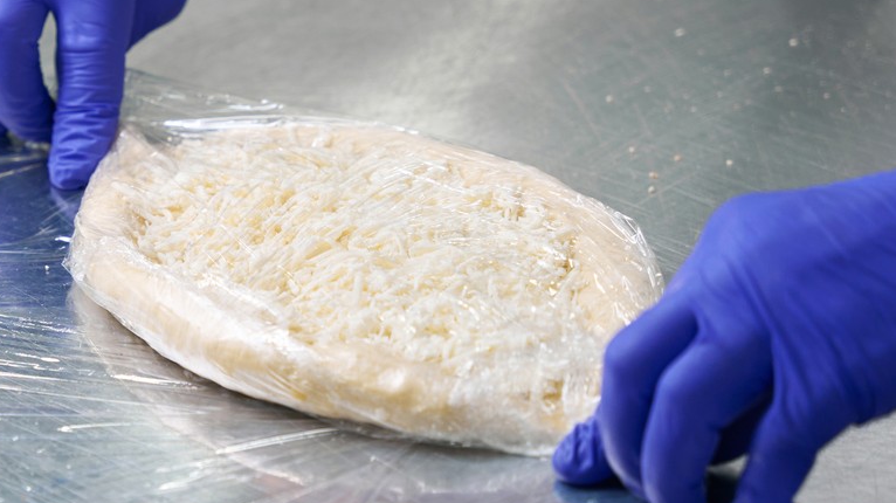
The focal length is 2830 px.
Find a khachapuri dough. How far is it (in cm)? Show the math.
Location: (364, 278)
Opposite edges: (76, 220), (625, 323)
Apparent span = √((625 - 76)² + (323 - 220)²) = 559 px
Physical span ≈ 18.8 cm
Depth = focal length · physical span / apparent span = 2830 · 18.8 / 559 = 95.2 cm
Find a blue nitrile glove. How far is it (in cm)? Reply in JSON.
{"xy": [822, 337], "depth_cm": 85.2}
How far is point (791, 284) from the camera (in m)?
0.854
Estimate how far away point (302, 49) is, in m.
1.157
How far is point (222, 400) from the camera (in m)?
0.940
